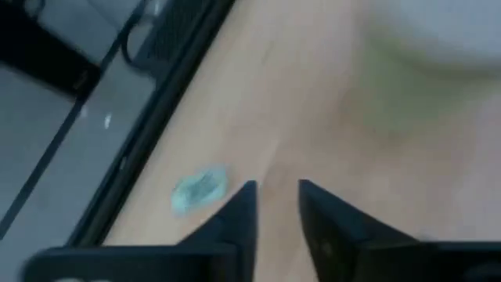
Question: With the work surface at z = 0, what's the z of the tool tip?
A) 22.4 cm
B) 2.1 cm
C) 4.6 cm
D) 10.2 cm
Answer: D)

